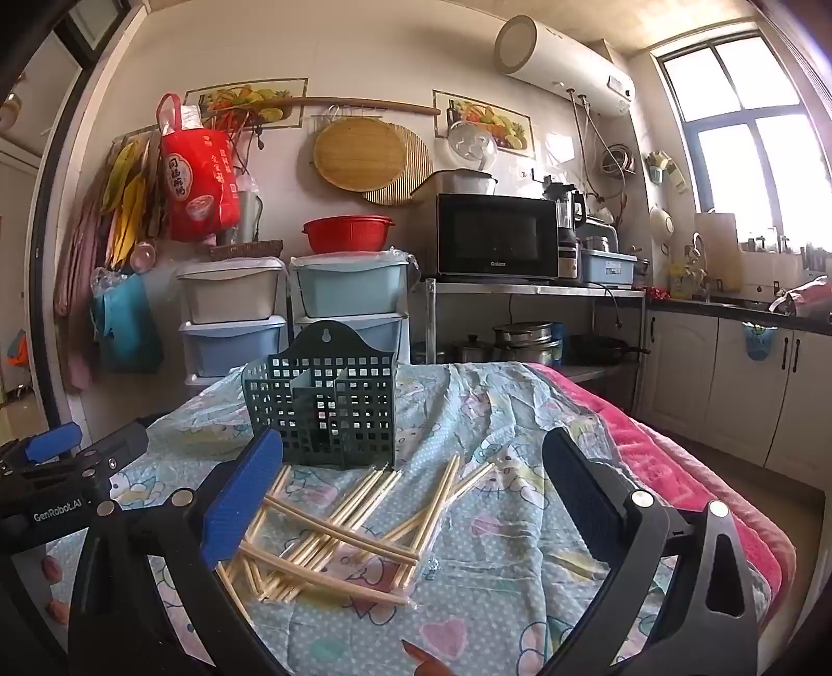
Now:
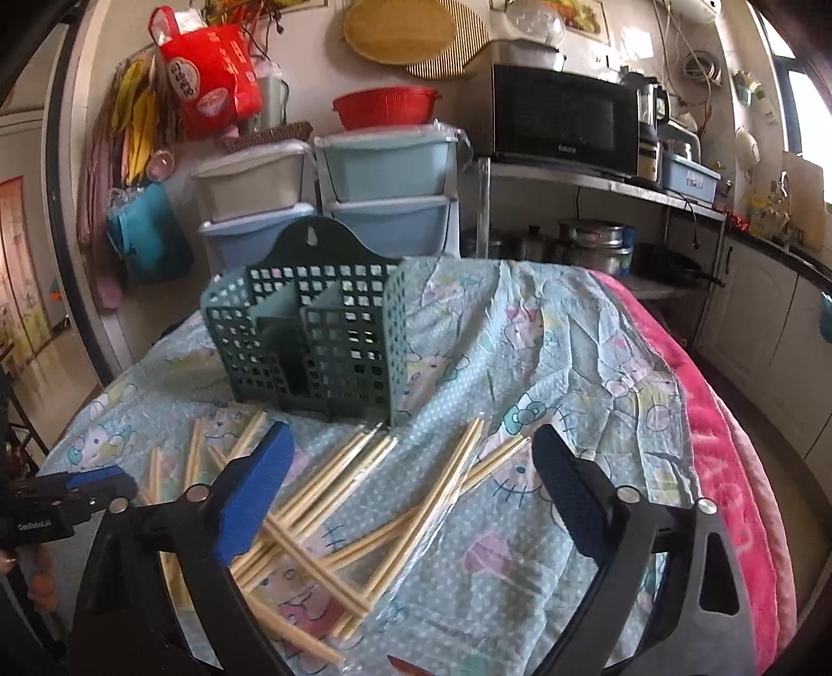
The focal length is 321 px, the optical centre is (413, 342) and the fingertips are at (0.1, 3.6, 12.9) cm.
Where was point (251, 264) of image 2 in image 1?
[274, 354]
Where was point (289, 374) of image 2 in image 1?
[313, 435]
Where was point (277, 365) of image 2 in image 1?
[305, 427]
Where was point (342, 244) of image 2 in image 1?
[349, 341]
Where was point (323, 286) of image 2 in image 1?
[334, 372]
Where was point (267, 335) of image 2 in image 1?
[298, 403]
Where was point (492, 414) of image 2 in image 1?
[464, 452]
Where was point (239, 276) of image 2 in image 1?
[263, 363]
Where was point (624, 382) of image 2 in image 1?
[557, 425]
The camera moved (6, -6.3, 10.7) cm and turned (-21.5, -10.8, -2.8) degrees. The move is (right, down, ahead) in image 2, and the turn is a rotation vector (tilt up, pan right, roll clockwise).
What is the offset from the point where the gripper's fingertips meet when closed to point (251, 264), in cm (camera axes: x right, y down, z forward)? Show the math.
Same point in image 1: (274, 354)
Lens distortion: too large to triangulate
Depth by eye ≈ 29.1 cm
Right of the camera ≈ -16.5 cm
Down from the camera ≈ -7.9 cm
From the fingertips = (right, down, depth) − fingertips = (-16.5, -7.9, 29.1) − (0.1, 3.6, 12.9) = (-16.6, -11.5, 16.2) cm
If I closed now, would that point be between the fingertips? no
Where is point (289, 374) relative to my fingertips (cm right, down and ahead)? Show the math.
Same point in image 1: (313, 435)
Lens distortion: small
Without the rotation = (313, 435) rotated by (21.5, 10.8, 2.8) degrees = (378, 307)
Parallax in x = 378 − 289 = 89 px
Pixels from centre = 378 − 413 = -35 px
Depth = (focal length × move right − pixels from centre × move ahead) ÷ parallax = (321 × 6 − (-35) × 10.7) ÷ 89 = (1926 − (-374.5)) ÷ 89 = 2300.5 ÷ 89 = 25.8 cm
Right of the camera ≈ -10.6 cm
Down from the camera ≈ 2.8 cm
From the fingertips = (right, down, depth) − fingertips = (-10.6, 2.8, 25.8) − (0.1, 3.6, 12.9) = (-10.7, -0.8, 12.9) cm
If I closed now, would that point be between the fingertips? no
